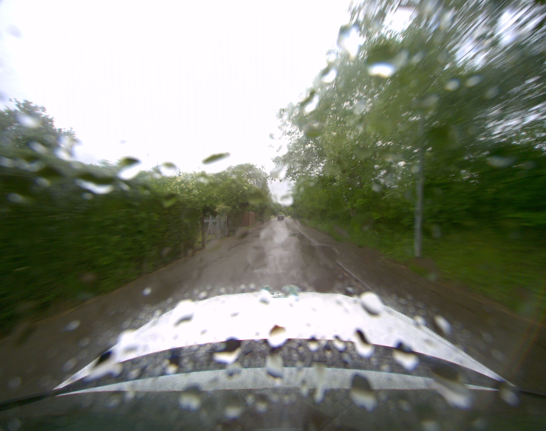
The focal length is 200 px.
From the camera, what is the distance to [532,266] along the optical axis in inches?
128

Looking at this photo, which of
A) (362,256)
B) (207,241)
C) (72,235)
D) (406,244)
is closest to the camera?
(72,235)

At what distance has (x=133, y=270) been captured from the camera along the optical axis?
4836mm

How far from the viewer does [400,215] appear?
7493 millimetres

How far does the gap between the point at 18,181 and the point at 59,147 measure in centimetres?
77

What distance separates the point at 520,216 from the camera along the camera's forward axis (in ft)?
10.3

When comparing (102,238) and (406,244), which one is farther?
(406,244)

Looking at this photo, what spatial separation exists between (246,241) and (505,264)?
9.88 m

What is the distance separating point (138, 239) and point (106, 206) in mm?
1065

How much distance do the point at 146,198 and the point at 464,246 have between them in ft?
24.7

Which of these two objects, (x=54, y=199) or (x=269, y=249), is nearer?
(x=54, y=199)

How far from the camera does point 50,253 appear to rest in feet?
9.90

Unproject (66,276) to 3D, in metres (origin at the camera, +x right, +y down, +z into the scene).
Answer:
(-3.37, 0.99, 3.27)

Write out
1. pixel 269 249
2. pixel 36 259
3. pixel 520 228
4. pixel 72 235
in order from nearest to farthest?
1. pixel 36 259
2. pixel 72 235
3. pixel 520 228
4. pixel 269 249

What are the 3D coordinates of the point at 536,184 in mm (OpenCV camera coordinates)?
(3972, -445, 3128)

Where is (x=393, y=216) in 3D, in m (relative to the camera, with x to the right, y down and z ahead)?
(3.96, 0.08, 6.92)

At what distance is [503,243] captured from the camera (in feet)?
12.7

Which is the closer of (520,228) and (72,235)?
(72,235)

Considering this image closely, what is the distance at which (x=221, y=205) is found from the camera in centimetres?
1416

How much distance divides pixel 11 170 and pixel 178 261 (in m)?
4.54

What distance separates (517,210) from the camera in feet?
11.6

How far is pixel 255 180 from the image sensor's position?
35.4 metres

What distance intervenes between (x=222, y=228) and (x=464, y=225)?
11029 mm
